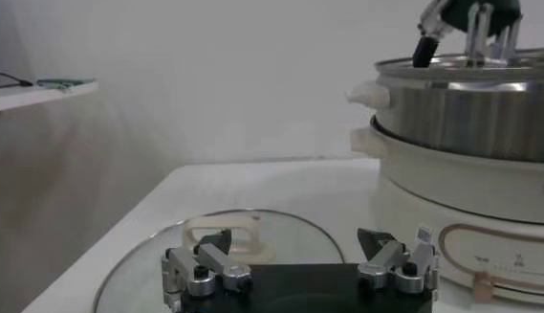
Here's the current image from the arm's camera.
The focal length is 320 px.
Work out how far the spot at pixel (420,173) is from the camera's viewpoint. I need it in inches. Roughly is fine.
12 inches

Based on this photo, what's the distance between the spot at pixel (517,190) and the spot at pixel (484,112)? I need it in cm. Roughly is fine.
7 centimeters

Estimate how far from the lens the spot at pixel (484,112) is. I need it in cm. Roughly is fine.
25 centimeters

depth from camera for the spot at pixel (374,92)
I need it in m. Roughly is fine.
0.34 meters

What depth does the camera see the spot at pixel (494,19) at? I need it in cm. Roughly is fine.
28 centimeters

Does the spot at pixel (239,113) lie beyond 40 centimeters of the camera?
yes

